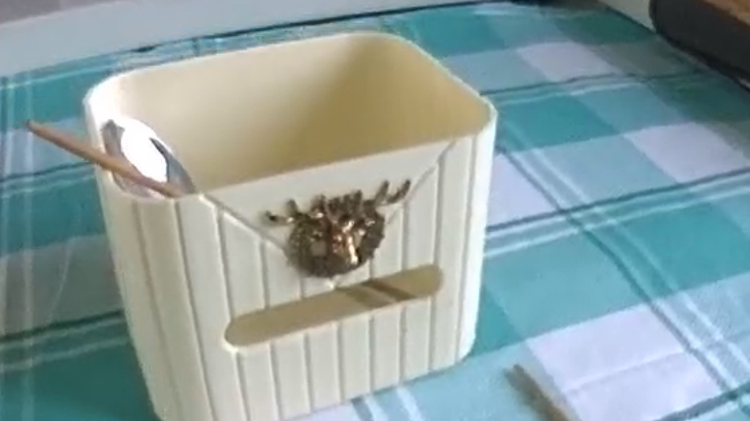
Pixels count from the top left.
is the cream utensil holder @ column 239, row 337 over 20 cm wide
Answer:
No
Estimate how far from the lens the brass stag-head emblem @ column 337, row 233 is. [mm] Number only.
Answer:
307
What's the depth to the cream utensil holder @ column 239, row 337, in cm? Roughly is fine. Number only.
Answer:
32
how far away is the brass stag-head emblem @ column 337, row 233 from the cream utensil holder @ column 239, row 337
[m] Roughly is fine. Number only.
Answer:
0.06
